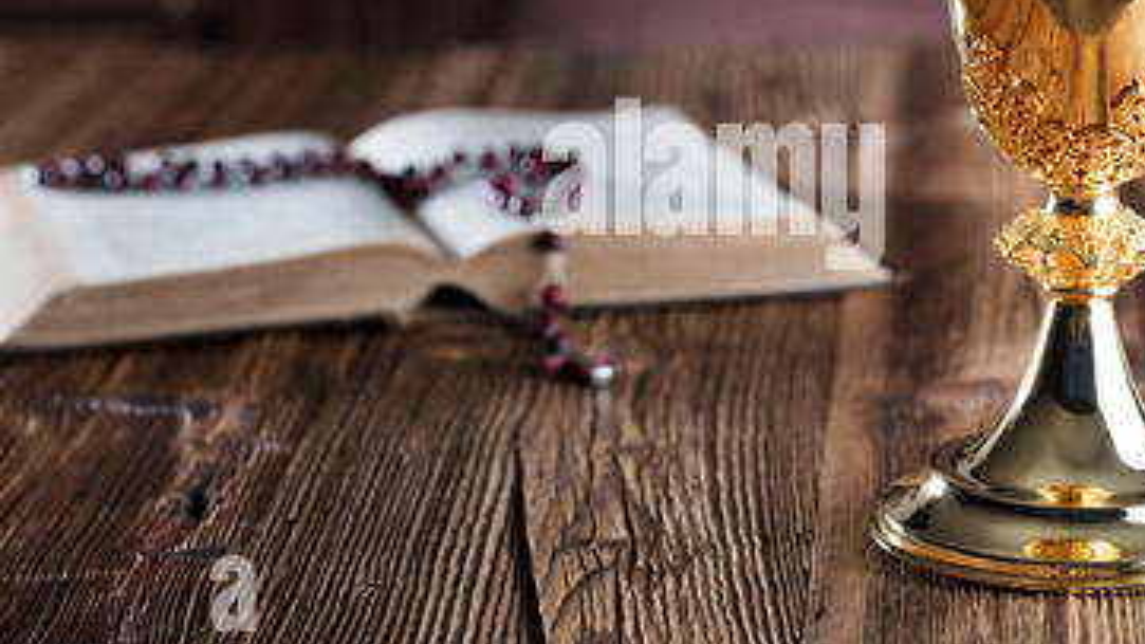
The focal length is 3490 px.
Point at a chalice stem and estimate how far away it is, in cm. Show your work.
Pixel: (1079, 369)
Endpoints: (1073, 502), (1086, 201)
Span in pixels = sqrt((1086 - 1073)^2 + (502 - 201)^2) = 301 px
Actual span ≈ 9.0 cm
Distance = focal length * actual span / span in pixels = 3490 * 9.0 / 301 = 104.4 cm
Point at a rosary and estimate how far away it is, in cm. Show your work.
Pixel: (407, 191)
Endpoints: (39, 166), (559, 249)
Span in pixels = sqrt((559 - 39)^2 + (249 - 166)^2) = 527 px
Actual span ≈ 21.1 cm
Distance = focal length * actual span / span in pixels = 3490 * 21.1 / 527 = 139.7 cm
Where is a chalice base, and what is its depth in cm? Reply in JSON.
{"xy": [1073, 534], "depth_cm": 102.3}
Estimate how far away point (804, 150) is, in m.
1.578
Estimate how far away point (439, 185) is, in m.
1.399
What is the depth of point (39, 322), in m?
1.258
